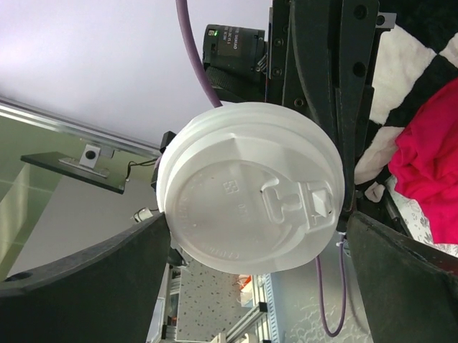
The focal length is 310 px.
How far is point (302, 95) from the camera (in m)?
0.197
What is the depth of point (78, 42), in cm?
63.3
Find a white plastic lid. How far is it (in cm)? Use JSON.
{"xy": [249, 187], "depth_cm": 12.9}
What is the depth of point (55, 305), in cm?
6.5
